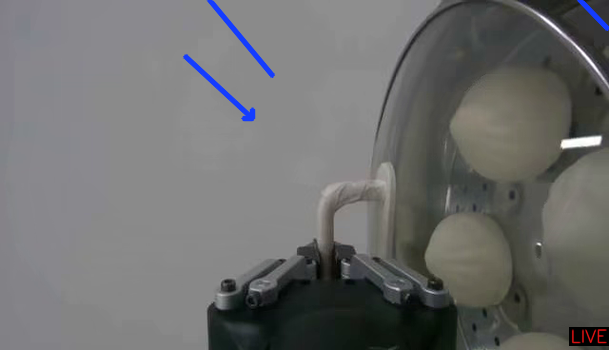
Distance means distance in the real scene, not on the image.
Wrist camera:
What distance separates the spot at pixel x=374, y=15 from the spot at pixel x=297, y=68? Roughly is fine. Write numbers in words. Seventeen centimetres
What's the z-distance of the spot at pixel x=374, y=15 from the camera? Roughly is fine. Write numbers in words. Fifty-six centimetres
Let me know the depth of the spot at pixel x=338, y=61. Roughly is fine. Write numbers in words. Fifty-four centimetres
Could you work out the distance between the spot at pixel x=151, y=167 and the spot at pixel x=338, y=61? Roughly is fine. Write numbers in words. Thirty-six centimetres
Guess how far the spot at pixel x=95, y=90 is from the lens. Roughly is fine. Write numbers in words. Fifty-one centimetres
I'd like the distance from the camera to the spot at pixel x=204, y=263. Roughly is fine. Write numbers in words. Fifty centimetres
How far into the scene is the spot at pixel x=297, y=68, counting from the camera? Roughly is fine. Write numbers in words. Fifty-four centimetres
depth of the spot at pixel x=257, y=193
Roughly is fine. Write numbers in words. Fifty-two centimetres
